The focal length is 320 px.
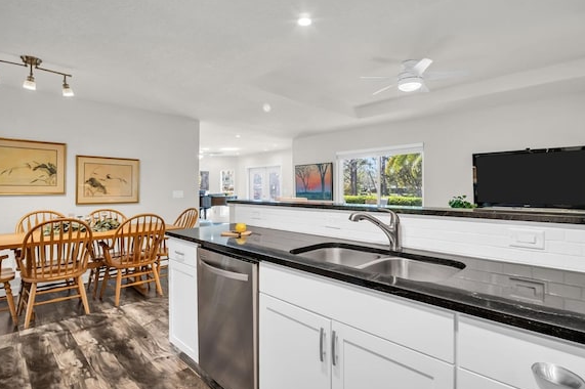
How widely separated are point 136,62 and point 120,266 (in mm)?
2006

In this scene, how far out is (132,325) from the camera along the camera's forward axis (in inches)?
110

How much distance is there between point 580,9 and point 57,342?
4.67 m

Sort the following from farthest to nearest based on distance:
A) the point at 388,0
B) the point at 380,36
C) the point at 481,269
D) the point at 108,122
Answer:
1. the point at 108,122
2. the point at 380,36
3. the point at 388,0
4. the point at 481,269

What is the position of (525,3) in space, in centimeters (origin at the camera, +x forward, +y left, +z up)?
(221, -164, 134)

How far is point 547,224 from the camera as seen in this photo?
4.08 feet

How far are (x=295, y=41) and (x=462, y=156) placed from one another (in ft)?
11.2

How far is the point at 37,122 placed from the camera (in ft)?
13.1

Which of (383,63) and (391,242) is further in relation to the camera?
(383,63)

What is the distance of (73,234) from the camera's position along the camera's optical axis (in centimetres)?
311

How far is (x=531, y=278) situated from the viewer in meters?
1.08

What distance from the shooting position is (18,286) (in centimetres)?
389

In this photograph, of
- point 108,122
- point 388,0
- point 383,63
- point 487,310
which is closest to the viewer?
point 487,310

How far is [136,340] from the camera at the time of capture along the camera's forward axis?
2.52m

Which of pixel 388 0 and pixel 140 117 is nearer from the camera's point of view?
pixel 388 0

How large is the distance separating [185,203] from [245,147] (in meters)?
4.56

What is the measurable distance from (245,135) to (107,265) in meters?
4.55

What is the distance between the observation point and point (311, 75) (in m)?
3.68

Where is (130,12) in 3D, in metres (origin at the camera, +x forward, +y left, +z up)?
(2.21, 1.11, 1.25)

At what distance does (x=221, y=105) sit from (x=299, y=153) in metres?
3.10

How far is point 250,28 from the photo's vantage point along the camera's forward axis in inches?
96.1

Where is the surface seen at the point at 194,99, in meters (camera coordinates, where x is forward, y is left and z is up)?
(4.26, 1.30, 1.26)
